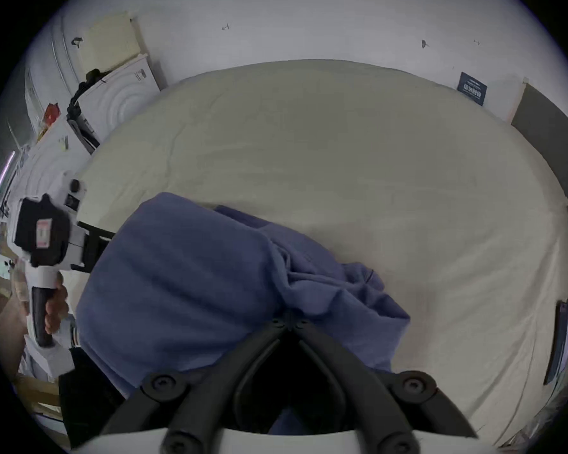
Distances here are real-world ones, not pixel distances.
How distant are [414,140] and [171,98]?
836 mm

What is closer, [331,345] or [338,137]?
[331,345]

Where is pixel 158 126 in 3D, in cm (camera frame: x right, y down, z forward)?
(-32.5, -25.8, 34.9)

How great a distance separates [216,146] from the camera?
22.9cm

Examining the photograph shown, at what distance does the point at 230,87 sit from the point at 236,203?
470 millimetres

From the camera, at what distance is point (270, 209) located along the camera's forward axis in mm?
159

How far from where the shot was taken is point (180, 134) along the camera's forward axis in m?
0.280

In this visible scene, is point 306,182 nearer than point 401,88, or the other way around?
point 306,182

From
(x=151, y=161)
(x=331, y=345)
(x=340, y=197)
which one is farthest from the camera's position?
(x=151, y=161)

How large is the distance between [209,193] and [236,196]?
3.5cm

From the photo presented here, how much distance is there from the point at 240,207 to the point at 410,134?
0.254 m

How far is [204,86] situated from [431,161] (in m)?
0.740

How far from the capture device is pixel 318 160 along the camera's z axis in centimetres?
18.5

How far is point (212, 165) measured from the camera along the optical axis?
206mm

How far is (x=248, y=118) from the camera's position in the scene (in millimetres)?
262

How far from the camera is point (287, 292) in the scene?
0.382 ft

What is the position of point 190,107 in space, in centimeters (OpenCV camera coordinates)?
(-25.3, -31.8, 37.4)

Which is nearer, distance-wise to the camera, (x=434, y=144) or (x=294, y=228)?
(x=294, y=228)

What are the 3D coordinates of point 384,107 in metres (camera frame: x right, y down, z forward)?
(0.179, -0.220, 0.249)

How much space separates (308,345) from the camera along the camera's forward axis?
0.071m

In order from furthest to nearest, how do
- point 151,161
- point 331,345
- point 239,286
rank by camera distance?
point 151,161 → point 239,286 → point 331,345

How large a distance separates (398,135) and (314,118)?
0.410ft

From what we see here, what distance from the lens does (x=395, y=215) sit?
0.140 m
